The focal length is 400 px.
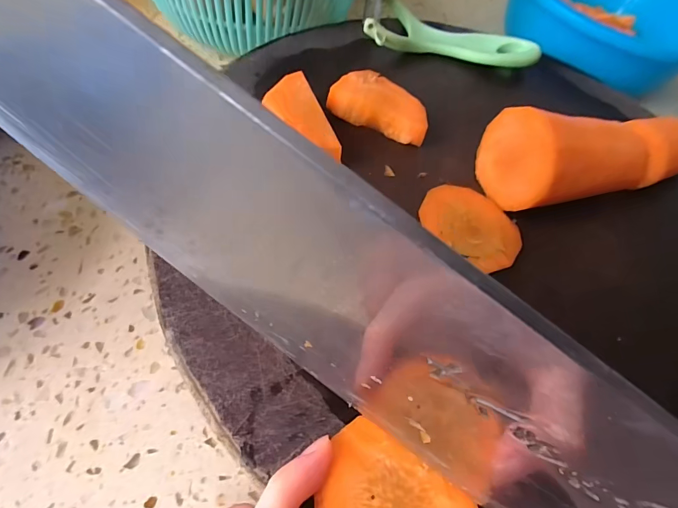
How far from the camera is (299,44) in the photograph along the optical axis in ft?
0.832

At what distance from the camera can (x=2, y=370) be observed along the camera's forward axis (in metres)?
0.167

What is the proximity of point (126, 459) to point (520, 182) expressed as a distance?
20.6cm

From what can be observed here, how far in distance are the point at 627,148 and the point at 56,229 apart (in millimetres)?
288

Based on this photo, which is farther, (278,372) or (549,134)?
(549,134)

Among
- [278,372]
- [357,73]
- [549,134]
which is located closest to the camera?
[278,372]

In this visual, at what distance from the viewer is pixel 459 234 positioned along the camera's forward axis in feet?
0.604

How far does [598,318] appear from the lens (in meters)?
0.179

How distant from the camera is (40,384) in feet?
0.545

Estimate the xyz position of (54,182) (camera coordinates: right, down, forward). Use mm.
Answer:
(-153, -38, 217)

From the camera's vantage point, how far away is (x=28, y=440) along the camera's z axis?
0.509 feet

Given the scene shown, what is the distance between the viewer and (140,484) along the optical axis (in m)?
0.153

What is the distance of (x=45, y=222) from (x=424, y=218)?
19.1 centimetres

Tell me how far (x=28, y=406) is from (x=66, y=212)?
98mm

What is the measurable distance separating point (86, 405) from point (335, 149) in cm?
15.4

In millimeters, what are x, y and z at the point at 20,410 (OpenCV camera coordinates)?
(-126, 62, 159)

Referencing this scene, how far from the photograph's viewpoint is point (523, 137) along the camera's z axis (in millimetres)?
184

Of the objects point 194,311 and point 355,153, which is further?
point 355,153

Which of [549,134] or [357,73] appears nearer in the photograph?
[549,134]

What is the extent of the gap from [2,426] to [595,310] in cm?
25.1

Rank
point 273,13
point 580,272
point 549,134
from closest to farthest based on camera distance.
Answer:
1. point 549,134
2. point 580,272
3. point 273,13

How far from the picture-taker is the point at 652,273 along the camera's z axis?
0.666ft

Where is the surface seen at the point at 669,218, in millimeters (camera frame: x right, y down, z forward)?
(188, -20, 225)
